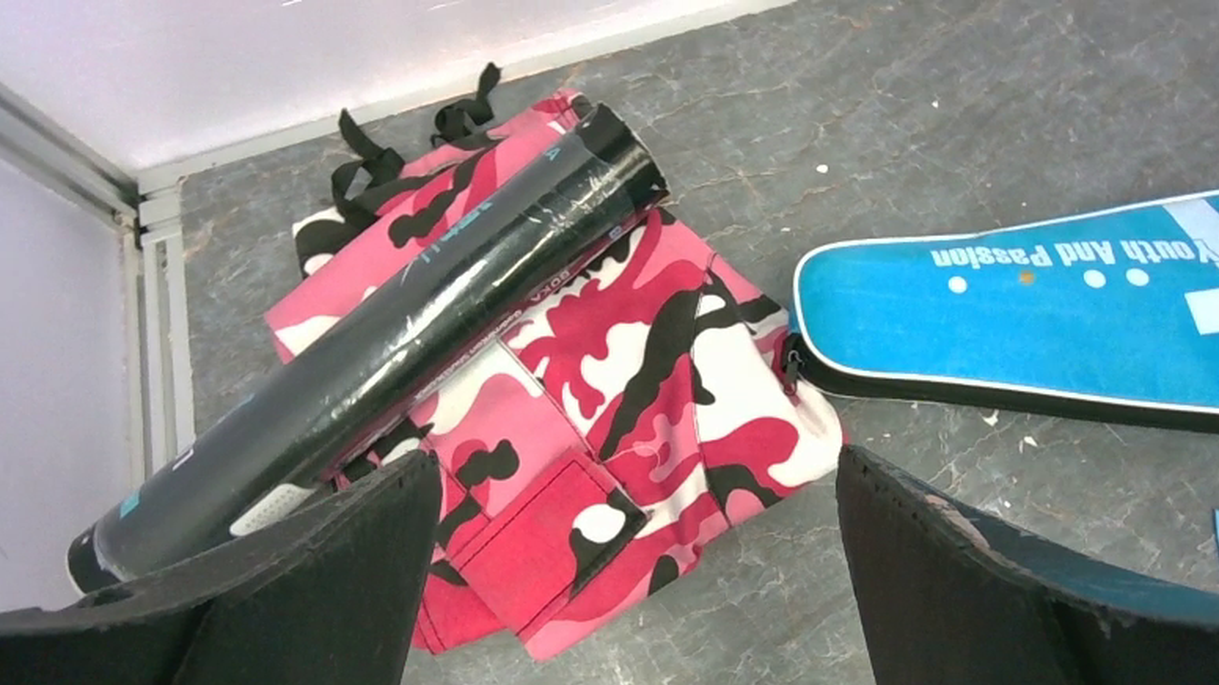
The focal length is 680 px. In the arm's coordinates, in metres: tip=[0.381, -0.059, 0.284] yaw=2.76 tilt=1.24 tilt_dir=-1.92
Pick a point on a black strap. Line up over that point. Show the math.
Black strap: pixel (461, 118)
Spot straight below the gripper: (685, 566)
Offset right in the image ≈ -0.155 m
Offset up in the image ≈ 0.317 m
Image right, in the arm's axes = (cos(yaw), sin(yaw)) = (cos(2.76), sin(2.76)) = (-0.928, 0.372)
Image up, in the arm's axes = (-sin(yaw), cos(yaw)) = (-0.372, -0.928)
Move = offset right * image right + offset up * image up = -0.155 * (-0.928, 0.372) + 0.317 * (-0.372, -0.928) = (0.026, -0.352) m
Goal = tip + move = (0.381, -0.059) + (0.026, -0.352) = (0.407, -0.411) m
Length of the move = sqrt(0.026^2 + (-0.352)^2) = 0.353 m
Lined up before moving (within 0.02 m)? 0.353 >= 0.02, so no
